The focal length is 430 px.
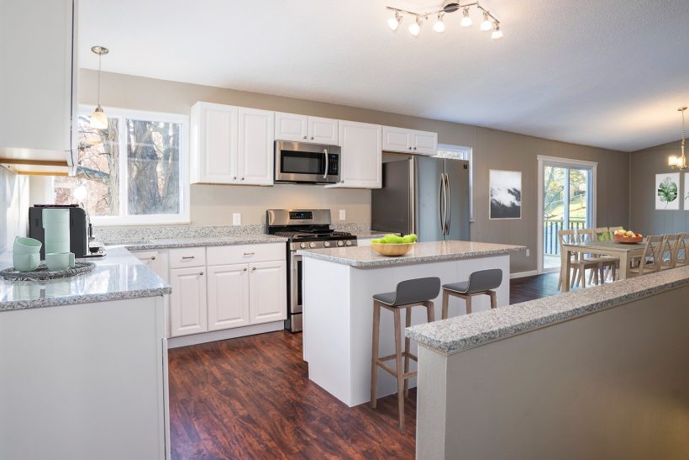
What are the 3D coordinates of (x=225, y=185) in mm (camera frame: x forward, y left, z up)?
(4380, 1184, 448)

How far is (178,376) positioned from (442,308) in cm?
191

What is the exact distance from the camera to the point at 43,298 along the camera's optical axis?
1541 mm

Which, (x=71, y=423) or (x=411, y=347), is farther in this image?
(x=411, y=347)

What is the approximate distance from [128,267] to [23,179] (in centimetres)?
158

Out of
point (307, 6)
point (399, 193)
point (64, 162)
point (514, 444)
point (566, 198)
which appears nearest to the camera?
point (514, 444)

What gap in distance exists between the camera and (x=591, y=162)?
8067 mm

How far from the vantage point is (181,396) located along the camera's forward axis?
2766 millimetres

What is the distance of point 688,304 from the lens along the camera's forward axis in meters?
2.04

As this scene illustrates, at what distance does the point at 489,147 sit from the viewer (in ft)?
21.6

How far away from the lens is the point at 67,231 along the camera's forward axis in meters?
2.28

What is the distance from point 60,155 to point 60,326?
0.77 m

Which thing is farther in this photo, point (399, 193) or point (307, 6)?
point (399, 193)

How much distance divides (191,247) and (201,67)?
5.19 ft

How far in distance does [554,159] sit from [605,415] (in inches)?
268

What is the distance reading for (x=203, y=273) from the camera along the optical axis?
376 cm

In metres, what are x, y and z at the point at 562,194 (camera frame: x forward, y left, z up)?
(7.82, -4.05, 0.66)

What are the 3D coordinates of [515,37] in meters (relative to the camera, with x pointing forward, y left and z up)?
(3.45, -1.40, 1.57)

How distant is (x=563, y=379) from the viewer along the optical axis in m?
1.37

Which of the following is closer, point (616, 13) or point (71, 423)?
point (71, 423)

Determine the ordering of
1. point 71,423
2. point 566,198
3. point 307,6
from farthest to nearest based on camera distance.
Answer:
point 566,198 → point 307,6 → point 71,423

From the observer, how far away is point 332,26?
10.4ft

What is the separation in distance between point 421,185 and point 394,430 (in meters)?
3.07
